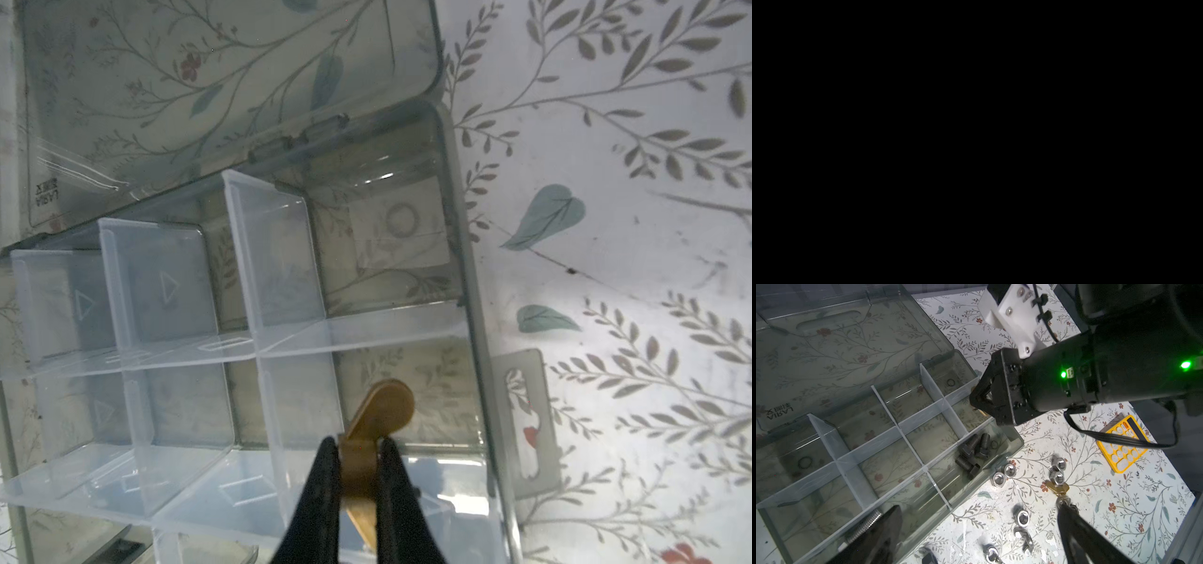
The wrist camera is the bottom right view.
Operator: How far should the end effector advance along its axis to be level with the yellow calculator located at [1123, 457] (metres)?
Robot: 0.226 metres
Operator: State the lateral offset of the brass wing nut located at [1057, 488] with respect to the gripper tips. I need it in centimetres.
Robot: right: 14.8 centimetres
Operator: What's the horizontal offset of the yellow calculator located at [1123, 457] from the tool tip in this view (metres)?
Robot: right: 0.336 metres
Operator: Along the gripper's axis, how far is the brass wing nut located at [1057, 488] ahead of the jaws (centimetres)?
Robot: 14.9 centimetres
